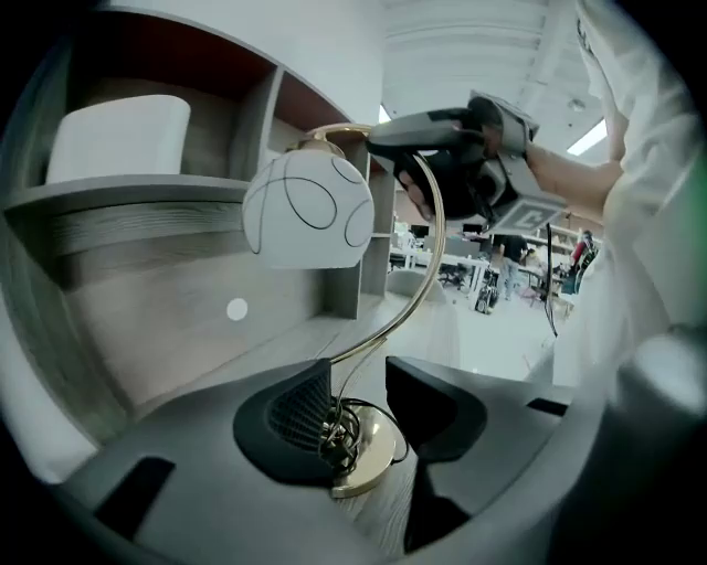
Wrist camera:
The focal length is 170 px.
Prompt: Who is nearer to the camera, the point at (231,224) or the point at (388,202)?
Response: point at (231,224)

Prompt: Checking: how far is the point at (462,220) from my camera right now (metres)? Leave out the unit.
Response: 0.141

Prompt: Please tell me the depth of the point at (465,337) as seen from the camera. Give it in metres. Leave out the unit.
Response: 1.648

